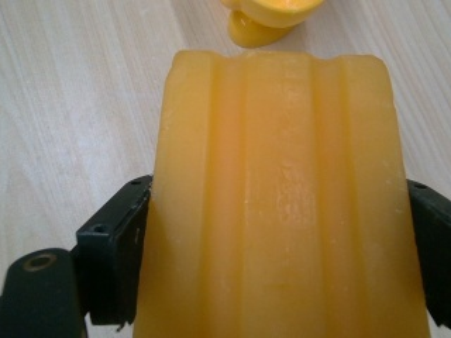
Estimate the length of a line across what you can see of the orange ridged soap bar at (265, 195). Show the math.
Physical size ≈ 6.6 cm
Endpoints: (152, 195), (406, 195)
Apparent size = 406 - 152 = 254 px
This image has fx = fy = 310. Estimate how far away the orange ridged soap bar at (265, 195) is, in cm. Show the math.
Depth = focal length × physical size / apparent size = 310 × 6.6 / 254 = 8.1 cm
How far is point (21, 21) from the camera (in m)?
0.193
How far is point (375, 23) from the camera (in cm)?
20.9
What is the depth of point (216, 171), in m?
0.081
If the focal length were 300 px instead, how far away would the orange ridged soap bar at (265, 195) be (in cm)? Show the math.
Depth = focal length × physical size / apparent size = 300 × 6.6 / 254 = 7.8 cm
